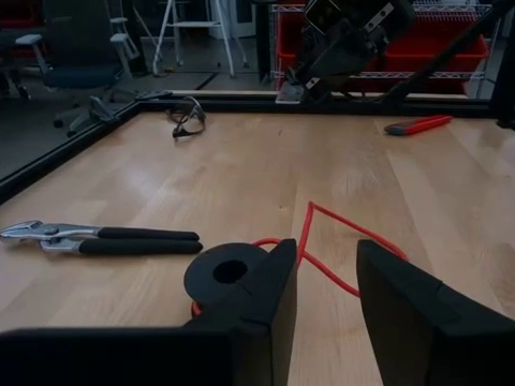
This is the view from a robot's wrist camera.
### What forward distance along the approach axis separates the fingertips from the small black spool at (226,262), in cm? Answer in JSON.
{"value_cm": 13.5}

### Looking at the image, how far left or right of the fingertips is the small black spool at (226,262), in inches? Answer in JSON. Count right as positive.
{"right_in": -2.5}

